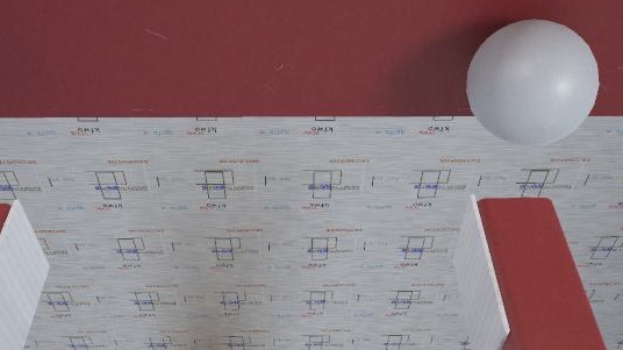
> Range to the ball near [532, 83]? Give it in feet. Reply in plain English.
Roughly 1.1 ft from the viewpoint.
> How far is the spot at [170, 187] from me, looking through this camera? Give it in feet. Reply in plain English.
About 5.0 ft.
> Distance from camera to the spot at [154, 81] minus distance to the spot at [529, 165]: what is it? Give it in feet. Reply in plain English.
-3.6 ft.
